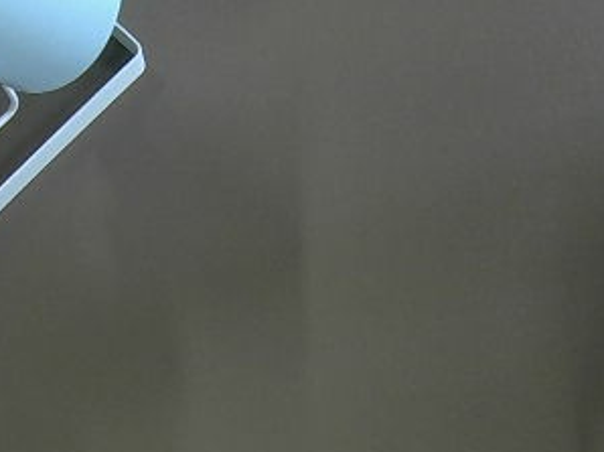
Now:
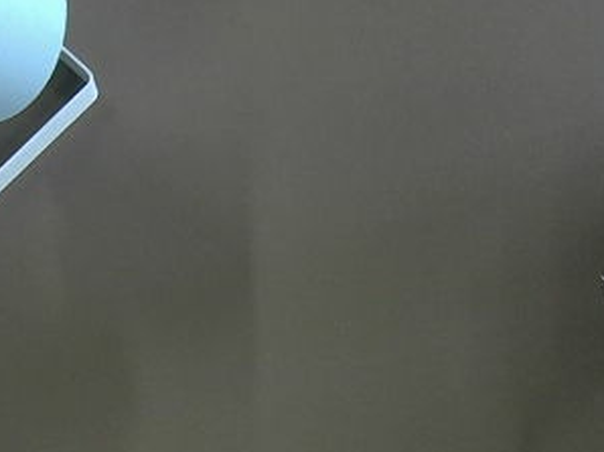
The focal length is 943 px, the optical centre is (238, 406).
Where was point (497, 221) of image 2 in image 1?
[552, 198]
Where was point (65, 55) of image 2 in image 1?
[117, 30]
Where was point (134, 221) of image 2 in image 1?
[183, 195]
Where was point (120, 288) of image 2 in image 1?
[168, 263]
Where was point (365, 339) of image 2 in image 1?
[416, 316]
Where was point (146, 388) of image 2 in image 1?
[194, 363]
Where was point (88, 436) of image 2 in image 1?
[134, 411]
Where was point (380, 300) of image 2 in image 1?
[431, 277]
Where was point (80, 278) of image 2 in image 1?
[127, 252]
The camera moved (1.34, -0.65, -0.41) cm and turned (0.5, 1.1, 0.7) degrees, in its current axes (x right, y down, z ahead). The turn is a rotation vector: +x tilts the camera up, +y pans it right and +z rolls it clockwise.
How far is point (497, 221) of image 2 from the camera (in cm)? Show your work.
In image 1: (552, 198)
Lens distortion: small
Corrected for the turn = (552, 198) rotated by (-0.5, -1.1, -0.7) degrees = (529, 204)
Disparity in x = 529 - 497 = 32 px
Pixels from centre = 529 - 238 = 291 px
Depth = (focal length * move right - pixels from centre * move ahead) / disparity = (943 * 1.34 - 291 * (-0.41)) / 32 = (1263.62 - (-119.31)) / 32 = 1382.93 / 32 = 43.2 cm
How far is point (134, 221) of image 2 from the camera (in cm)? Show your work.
In image 1: (183, 195)
Lens distortion: small
Corrected for the turn = (183, 195) rotated by (-0.5, -1.1, -0.7) degrees = (162, 204)
Disparity in x = 162 - 134 = 28 px
Pixels from centre = 162 - 238 = -76 px
Depth = (focal length * move right - pixels from centre * move ahead) / disparity = (943 * 1.34 - (-76) * (-0.41)) / 28 = (1263.62 - 31.16) / 28 = 1232.46 / 28 = 44.0 cm
